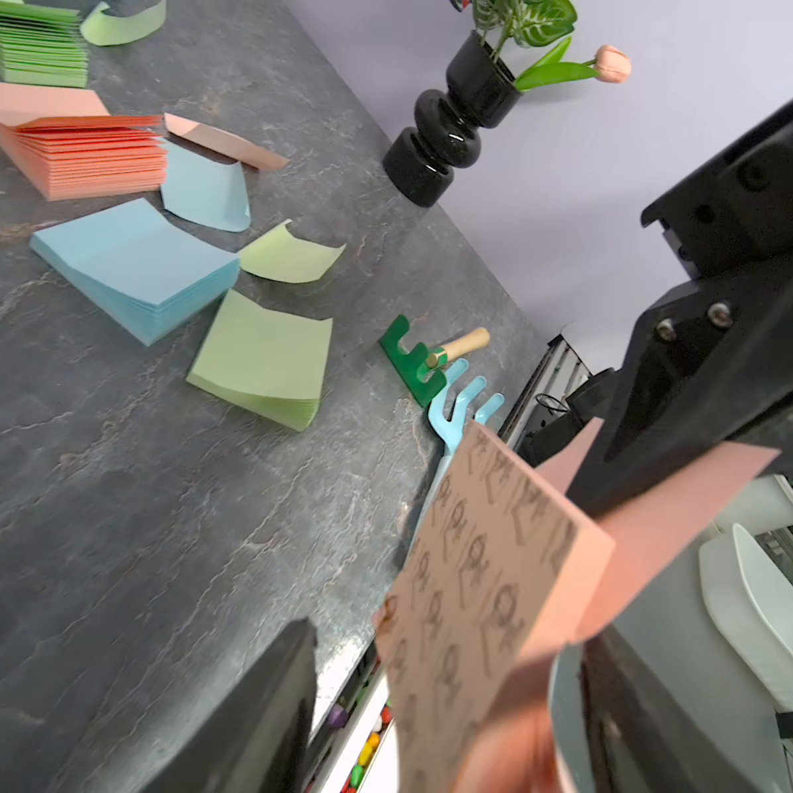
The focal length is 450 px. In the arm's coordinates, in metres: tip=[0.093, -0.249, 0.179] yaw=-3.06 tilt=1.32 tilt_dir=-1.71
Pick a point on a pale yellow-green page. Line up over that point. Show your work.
Pale yellow-green page: at (291, 260)
Where the gripper would land: (182, 743)
Error right in the picture ≈ -0.033 m, ignoring height (the point only appears right of the landing spot because of the viewpoint)
Error up in the picture ≈ 0.300 m
Picture right, in the arm's axes = (cos(yaw), sin(yaw)) = (cos(-3.06), sin(-3.06)) = (-0.997, -0.082)
Picture up, in the arm's axes = (-sin(yaw), cos(yaw)) = (0.082, -0.997)
Move = error right · picture right + error up · picture up = -0.033 · (-0.997, -0.082) + 0.300 · (0.082, -0.997) = (0.058, -0.296) m
Target = tip + move = (0.093, -0.249) + (0.058, -0.296) = (0.151, -0.545) m
Length of the move = √(0.058² + (-0.296)²) = 0.302 m
Already lined up (within 0.02 m)? 0.302 ≥ 0.02, so no
